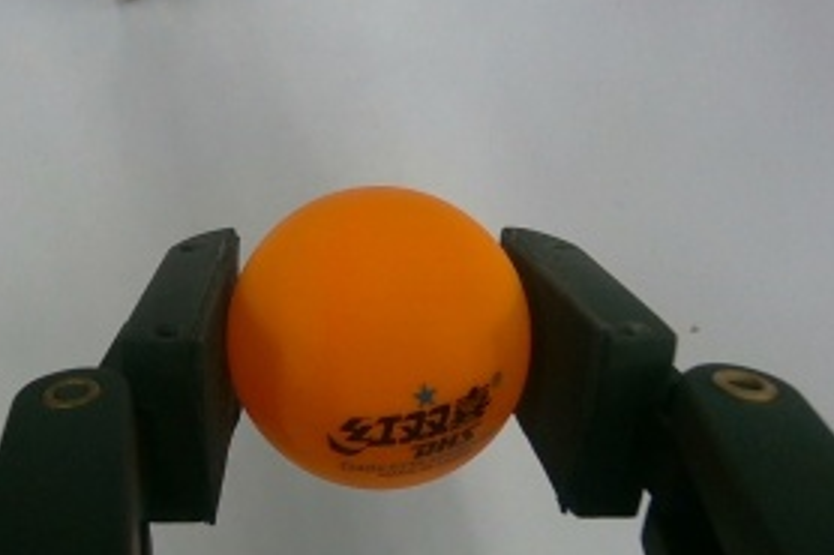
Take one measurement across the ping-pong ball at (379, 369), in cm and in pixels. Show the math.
Real size ≈ 4.2 cm
Edges: (379, 187), (379, 487)
Size in the image = 487 - 187 = 300 px
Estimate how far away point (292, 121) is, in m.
0.20
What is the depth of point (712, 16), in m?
0.18
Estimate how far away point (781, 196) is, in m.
0.18
